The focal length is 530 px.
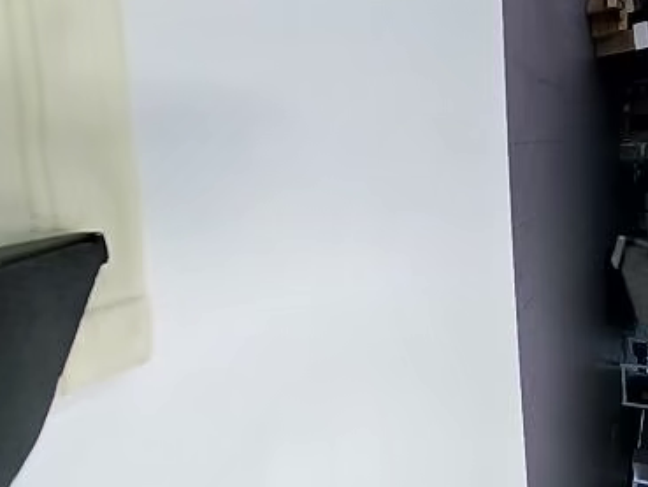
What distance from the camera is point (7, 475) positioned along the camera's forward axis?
76mm

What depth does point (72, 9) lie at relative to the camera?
4.11 inches

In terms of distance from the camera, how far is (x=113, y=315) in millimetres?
113

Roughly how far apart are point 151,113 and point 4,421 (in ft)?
0.23

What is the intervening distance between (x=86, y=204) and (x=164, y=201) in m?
0.02

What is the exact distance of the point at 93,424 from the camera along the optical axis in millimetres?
110

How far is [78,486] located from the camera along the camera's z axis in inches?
4.23

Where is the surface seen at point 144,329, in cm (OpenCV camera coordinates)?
(-3.8, 1.8, 11.9)

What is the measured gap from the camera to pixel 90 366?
0.358ft

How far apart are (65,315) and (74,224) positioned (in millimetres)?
28

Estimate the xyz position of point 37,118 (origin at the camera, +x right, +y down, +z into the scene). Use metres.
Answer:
(-0.051, -0.023, 0.100)

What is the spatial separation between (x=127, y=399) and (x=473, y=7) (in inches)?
10.90

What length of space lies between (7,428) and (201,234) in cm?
6.4

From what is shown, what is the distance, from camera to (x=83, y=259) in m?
0.09

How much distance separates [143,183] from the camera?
0.12m

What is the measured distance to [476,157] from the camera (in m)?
0.30

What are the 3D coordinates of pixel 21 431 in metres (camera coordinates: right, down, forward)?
(-0.041, 0.025, 0.078)

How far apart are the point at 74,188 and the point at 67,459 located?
0.166 ft
